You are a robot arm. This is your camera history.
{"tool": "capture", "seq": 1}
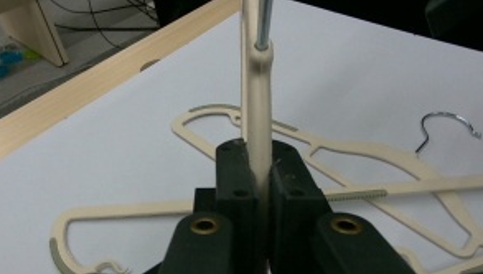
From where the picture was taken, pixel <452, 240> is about 0.284 m away.
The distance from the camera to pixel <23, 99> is 1.438 m.
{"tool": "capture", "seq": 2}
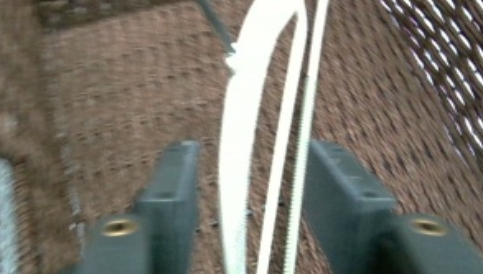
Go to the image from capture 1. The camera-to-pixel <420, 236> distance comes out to 0.287 m.
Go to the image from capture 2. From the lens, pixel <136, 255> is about 0.063 m away.
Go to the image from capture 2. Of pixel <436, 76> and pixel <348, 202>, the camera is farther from pixel <436, 76>.
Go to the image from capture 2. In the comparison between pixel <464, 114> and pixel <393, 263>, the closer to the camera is pixel <393, 263>.
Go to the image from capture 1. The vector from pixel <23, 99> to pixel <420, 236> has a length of 1.572 m.
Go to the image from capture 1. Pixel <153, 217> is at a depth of 0.306 m.
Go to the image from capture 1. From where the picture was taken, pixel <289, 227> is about 0.077 m away.
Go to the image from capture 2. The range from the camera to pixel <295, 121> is 0.243 m.
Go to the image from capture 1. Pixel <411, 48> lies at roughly 0.472 m from the camera.
